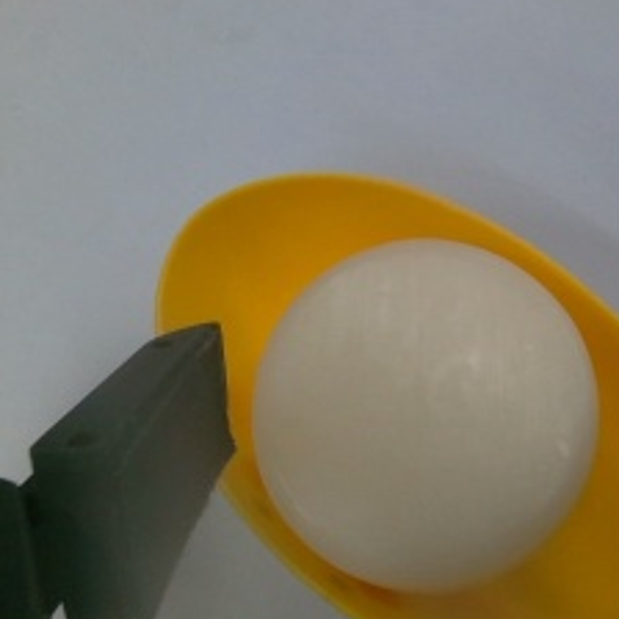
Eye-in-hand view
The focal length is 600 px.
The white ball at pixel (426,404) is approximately 2.4 in in width.
